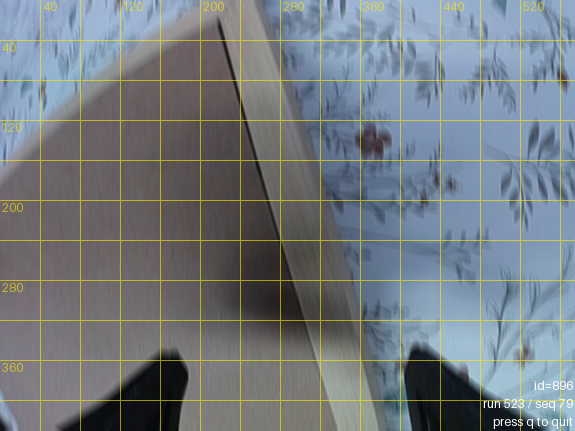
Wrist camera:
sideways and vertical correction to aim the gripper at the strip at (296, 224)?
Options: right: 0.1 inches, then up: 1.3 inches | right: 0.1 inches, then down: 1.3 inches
right: 0.1 inches, then up: 1.3 inches
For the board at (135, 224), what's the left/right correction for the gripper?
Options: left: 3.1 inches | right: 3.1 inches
left: 3.1 inches
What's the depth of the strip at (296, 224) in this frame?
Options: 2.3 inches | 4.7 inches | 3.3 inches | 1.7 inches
4.7 inches
